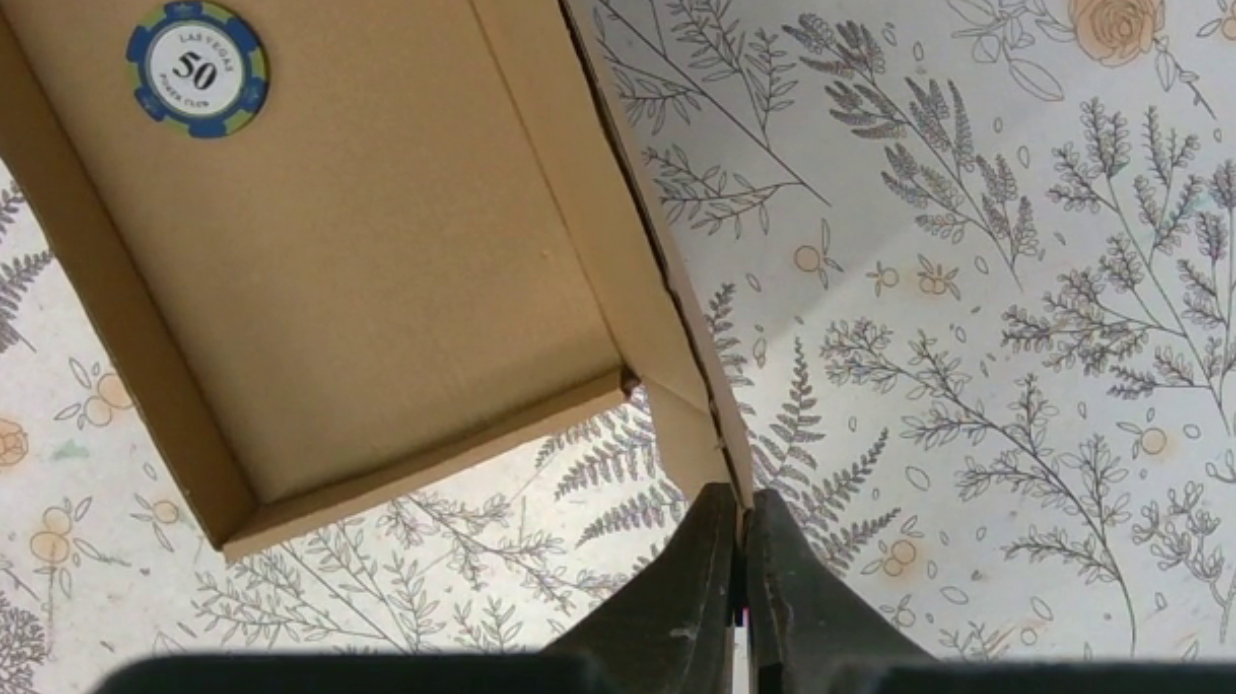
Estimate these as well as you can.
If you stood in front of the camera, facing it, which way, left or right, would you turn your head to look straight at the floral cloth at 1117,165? left
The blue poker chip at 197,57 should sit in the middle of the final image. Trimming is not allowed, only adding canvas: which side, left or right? left
